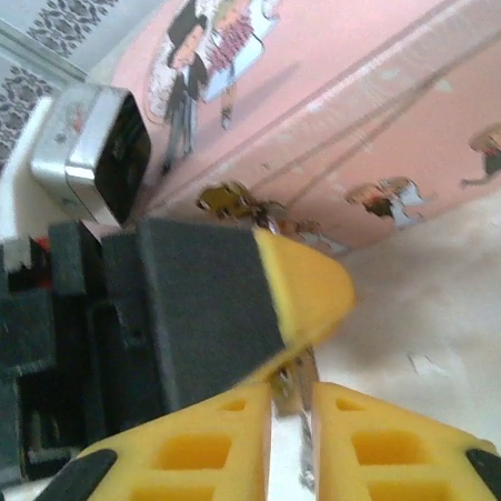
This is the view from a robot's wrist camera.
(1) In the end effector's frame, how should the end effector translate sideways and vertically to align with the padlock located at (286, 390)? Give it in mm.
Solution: 1mm left and 32mm down.
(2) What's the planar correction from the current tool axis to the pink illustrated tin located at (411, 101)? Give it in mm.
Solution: 36mm right and 53mm up.
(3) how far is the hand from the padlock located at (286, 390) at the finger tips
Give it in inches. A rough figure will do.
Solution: Around 2in.
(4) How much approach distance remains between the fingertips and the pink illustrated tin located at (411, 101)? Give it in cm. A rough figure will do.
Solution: Around 6cm.
